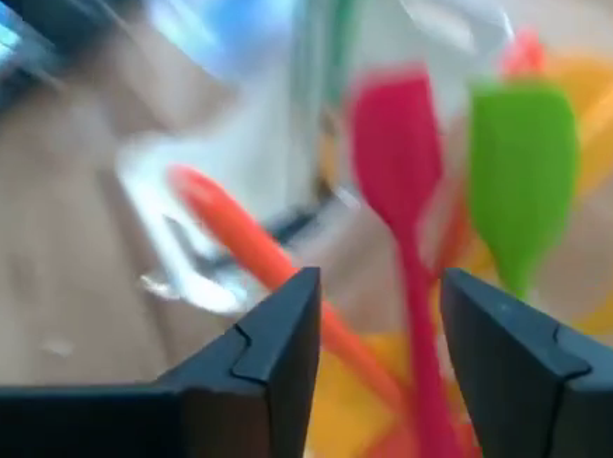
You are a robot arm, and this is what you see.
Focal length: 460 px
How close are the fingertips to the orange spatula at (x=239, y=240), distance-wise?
Approx. 8.4 cm
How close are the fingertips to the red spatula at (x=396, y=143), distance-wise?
Approx. 6.9 cm
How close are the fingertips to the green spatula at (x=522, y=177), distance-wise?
Approx. 6.4 cm
